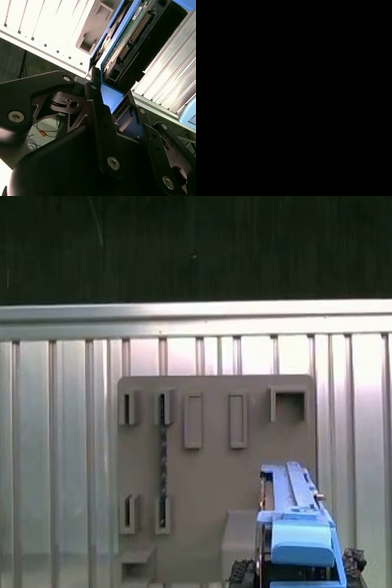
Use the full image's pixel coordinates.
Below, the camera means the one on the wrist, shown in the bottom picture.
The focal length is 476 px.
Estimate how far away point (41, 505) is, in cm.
49.7
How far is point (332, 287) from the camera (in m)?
1.28
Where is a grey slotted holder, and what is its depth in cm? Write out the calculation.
Pixel: (204, 485)
Edges: (215, 376), (217, 582)
Apparent size = sqrt((217 - 215)**2 + (582 - 376)**2) = 206 px
True size ~ 21.3 cm
Distance from the camera = focal length * true size / apparent size = 476 * 21.3 / 206 = 49.2 cm
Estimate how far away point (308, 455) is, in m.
0.50
